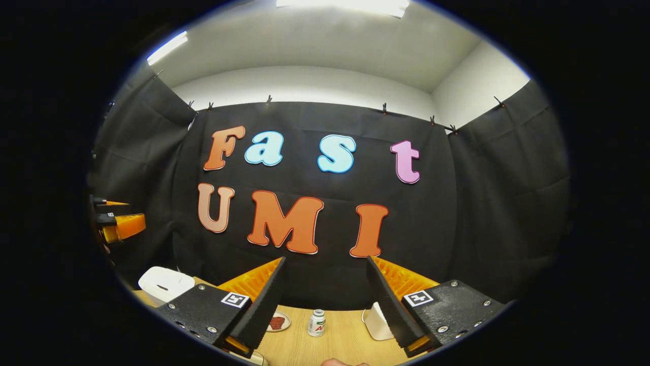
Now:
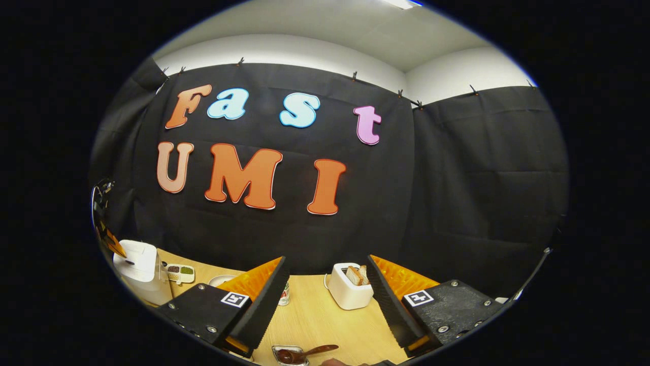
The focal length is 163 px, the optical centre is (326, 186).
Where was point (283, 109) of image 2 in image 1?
[320, 153]
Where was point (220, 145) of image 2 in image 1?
[261, 192]
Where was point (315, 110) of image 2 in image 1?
[351, 152]
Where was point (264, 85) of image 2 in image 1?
[297, 127]
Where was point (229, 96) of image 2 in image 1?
[264, 140]
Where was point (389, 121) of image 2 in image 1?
[426, 154]
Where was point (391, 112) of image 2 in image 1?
[427, 143]
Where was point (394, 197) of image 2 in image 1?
[438, 234]
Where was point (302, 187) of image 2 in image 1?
[345, 232]
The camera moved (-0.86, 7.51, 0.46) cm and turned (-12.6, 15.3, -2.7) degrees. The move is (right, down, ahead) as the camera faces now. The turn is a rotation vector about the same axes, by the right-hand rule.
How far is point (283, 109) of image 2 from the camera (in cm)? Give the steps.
Same point in image 1: (320, 153)
Lens distortion: too large to triangulate
Estimated depth ≈ 73.5 cm
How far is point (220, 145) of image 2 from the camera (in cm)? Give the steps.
Same point in image 1: (261, 192)
Lens distortion: too large to triangulate
Estimated depth ≈ 63.6 cm
